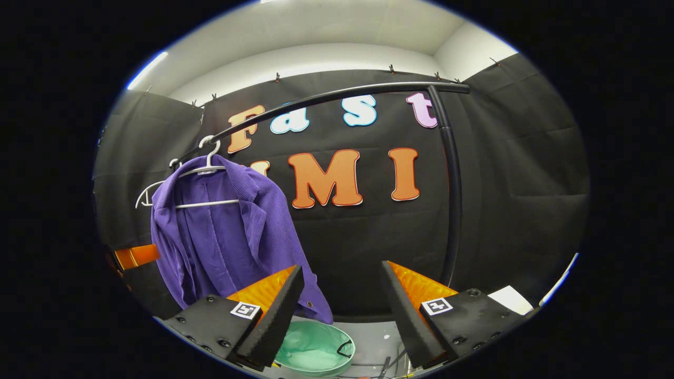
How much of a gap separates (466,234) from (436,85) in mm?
1099

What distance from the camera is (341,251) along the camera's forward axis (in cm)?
94.7

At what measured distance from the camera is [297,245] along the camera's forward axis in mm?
444

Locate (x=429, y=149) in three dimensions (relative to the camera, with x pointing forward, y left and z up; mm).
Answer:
(855, -539, 295)

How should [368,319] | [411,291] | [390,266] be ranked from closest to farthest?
[411,291], [390,266], [368,319]

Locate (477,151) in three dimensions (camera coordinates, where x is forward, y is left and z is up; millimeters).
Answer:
(811, -933, 321)

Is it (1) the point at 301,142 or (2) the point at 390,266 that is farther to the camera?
(1) the point at 301,142

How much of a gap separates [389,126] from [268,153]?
2.410ft

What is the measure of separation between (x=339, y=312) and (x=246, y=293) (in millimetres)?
1348

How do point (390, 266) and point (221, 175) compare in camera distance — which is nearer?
point (390, 266)

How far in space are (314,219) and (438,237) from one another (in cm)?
77.7

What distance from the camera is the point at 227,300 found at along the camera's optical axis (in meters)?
0.062

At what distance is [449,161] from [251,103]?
4.197 ft

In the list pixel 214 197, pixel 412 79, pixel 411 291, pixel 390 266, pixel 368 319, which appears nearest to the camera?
pixel 411 291

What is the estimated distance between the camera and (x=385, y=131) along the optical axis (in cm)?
87.2

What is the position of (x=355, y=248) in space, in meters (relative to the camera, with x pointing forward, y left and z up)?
(0.941, -0.100, -0.365)

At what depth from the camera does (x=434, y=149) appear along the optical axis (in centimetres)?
85.2

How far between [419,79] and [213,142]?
1.325 meters

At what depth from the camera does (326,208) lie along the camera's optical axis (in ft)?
3.040

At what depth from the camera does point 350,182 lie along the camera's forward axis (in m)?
0.904

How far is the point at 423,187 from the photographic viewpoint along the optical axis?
87.8 cm

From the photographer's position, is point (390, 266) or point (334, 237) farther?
point (334, 237)

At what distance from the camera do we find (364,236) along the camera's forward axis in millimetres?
931
